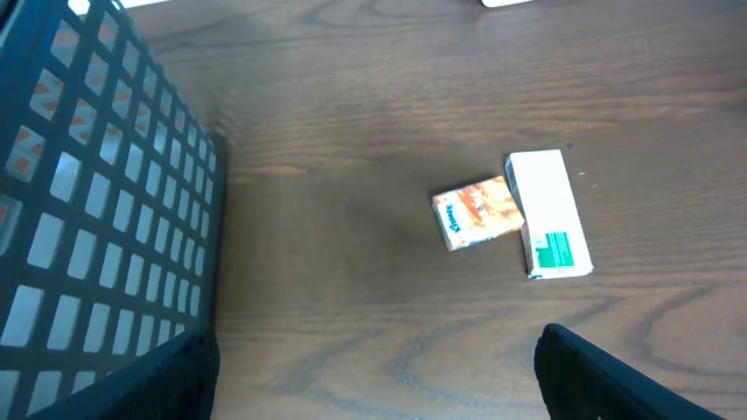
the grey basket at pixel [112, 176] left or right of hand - Left.
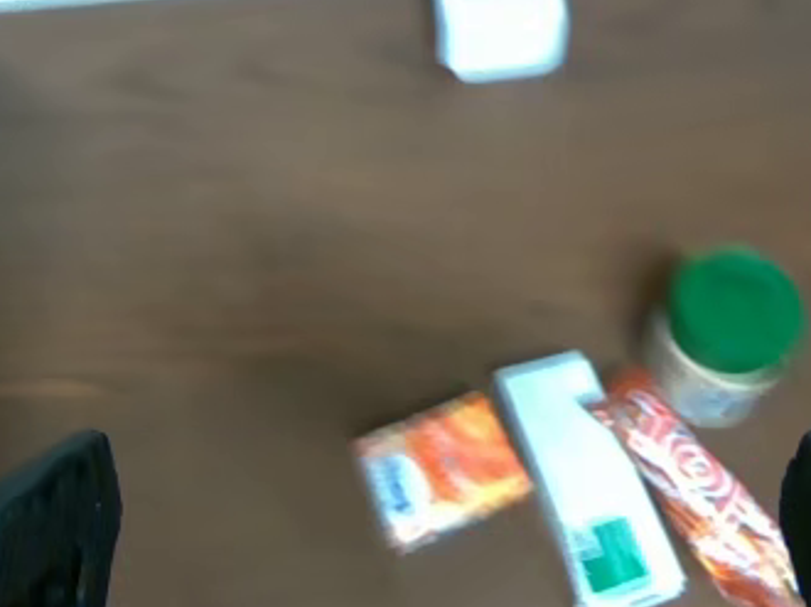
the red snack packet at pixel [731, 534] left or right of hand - Right.
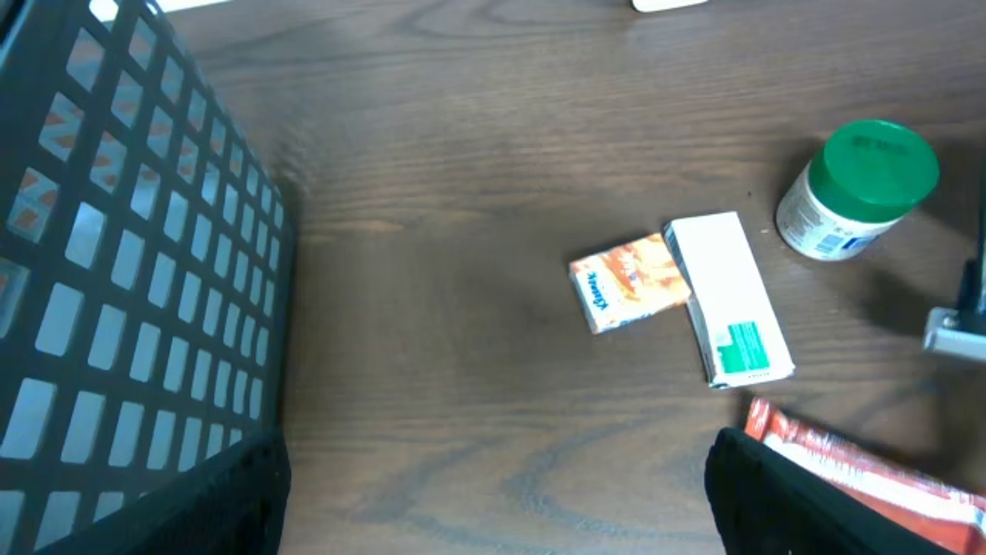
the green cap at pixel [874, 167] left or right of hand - Right.
